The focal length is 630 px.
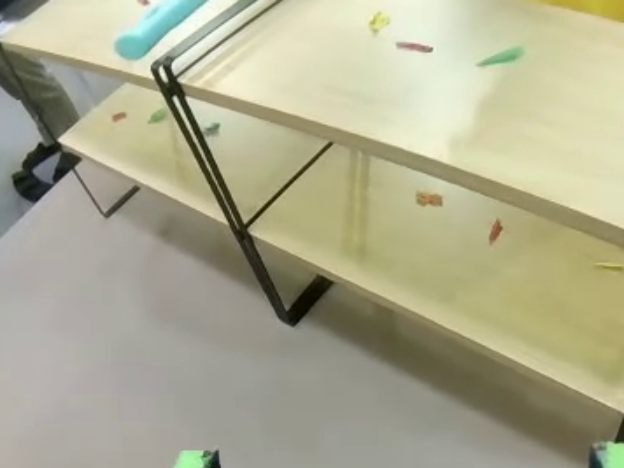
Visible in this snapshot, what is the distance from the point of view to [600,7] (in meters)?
0.685

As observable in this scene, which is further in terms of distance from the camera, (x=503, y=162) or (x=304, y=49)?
(x=304, y=49)

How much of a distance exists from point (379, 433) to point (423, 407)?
0.172ft

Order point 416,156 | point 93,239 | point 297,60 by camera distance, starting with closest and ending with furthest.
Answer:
point 416,156 < point 297,60 < point 93,239

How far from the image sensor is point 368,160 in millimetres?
650

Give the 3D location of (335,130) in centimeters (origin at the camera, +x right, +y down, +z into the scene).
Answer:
(1.4, -6.6, 40.3)

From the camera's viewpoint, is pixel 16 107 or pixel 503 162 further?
pixel 16 107

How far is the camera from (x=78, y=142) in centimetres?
84.1

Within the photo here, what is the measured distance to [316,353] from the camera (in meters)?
0.701

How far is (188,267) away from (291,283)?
0.158m

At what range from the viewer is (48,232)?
0.997 meters

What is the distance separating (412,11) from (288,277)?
0.399 metres

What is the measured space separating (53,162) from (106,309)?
2.136 m

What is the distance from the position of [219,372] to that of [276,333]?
8.0 cm

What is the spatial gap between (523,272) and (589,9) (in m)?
0.398

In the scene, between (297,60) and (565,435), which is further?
(565,435)

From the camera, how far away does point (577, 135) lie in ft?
1.127

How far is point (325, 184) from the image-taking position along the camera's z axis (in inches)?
25.28

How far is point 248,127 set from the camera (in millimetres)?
751

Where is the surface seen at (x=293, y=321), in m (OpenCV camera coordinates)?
(-0.022, 0.102, 0.734)

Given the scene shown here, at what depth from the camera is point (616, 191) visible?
30.8 centimetres

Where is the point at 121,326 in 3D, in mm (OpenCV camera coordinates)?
(-253, 119, 808)

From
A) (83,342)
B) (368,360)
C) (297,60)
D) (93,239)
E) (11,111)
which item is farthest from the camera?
(11,111)
